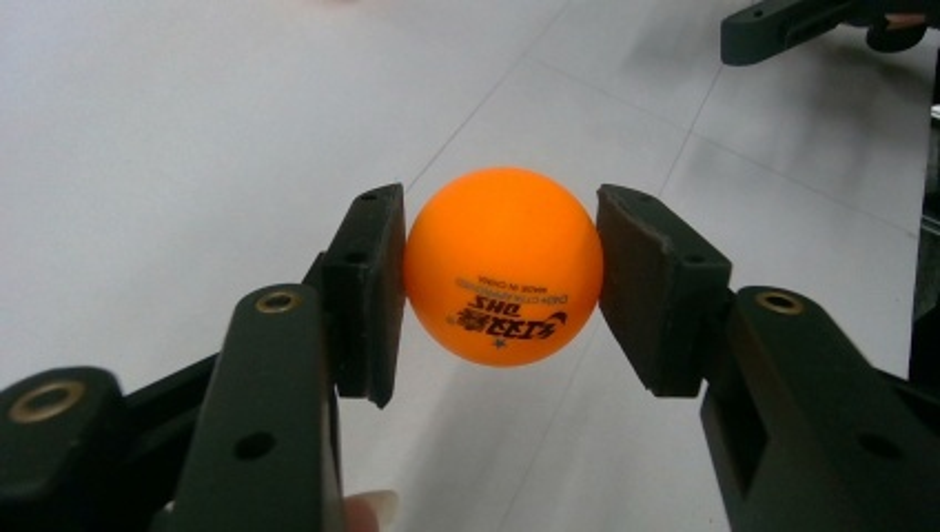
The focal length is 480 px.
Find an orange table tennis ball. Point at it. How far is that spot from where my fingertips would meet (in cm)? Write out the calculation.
Where the fingertips would meet: pixel (490, 245), depth ≈ 10.8 cm
Orange table tennis ball: pixel (504, 260), depth ≈ 7.4 cm
Forward = object depth − fingertip depth = 7.4 − 10.8 = -3.4 cm
Right of the fingertips ≈ 0.1 cm
Down from the fingertips ≈ 0.4 cm
Total distance = √(forward² + right² + down²) = √((-3.4)² + 0.1² + 0.4²) = 3.4 cm
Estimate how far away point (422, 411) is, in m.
0.157
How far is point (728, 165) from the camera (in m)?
0.226
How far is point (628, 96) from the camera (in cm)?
24.3
